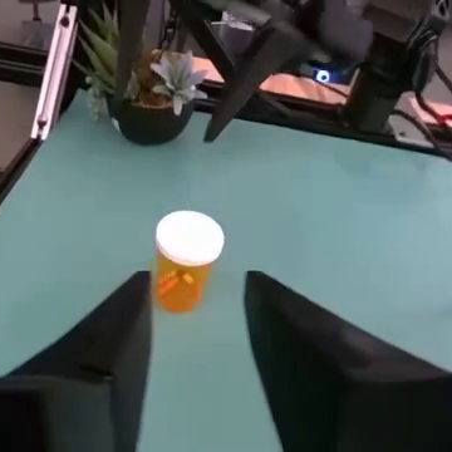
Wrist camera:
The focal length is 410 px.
depth relative to the camera, the small green plant at (141, 82) vs the orange medicine bottle at (187, 261): farther or closer? Farther.
Up or down: where is the orange medicine bottle at (187, 261) in the image relative to the small green plant at (141, 82)? Down.
Horizontally in the image, which side of the small green plant at (141, 82) is the gripper on? Right.
